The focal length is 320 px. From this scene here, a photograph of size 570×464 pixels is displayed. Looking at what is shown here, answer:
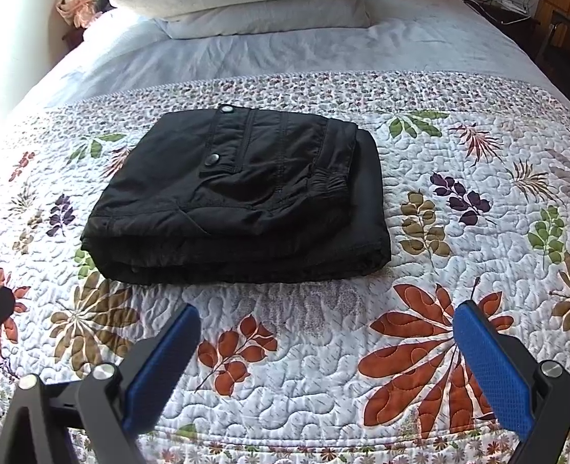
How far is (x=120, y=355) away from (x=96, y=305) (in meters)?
0.077

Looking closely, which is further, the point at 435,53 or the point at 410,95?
the point at 435,53

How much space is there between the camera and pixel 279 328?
0.303 metres

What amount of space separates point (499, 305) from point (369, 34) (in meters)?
0.771

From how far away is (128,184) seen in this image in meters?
0.332

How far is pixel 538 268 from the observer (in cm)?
28.4

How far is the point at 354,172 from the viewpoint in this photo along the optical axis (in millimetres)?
332

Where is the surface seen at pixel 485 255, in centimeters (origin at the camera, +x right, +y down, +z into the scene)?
(22.9, 3.0, 31.1)

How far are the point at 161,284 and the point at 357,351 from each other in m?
0.233

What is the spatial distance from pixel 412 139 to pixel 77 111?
0.778 meters

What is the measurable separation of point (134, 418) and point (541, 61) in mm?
1617

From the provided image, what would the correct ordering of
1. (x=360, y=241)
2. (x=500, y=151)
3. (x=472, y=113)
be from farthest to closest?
(x=472, y=113)
(x=500, y=151)
(x=360, y=241)

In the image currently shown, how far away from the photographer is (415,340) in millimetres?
274

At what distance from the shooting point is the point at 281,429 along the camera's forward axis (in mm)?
244

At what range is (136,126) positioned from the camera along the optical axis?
568 millimetres

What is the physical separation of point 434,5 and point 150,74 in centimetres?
106.9

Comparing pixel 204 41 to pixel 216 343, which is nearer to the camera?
pixel 216 343

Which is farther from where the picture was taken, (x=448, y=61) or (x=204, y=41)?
(x=204, y=41)

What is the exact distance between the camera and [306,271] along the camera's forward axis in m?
0.318

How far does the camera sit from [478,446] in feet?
0.651

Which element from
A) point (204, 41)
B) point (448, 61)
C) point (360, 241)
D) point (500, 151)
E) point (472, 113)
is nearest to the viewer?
point (360, 241)

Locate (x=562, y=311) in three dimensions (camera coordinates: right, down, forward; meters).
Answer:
(0.309, 0.099, 0.246)

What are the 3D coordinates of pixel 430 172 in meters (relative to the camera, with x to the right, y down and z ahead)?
(0.199, -0.081, 0.394)
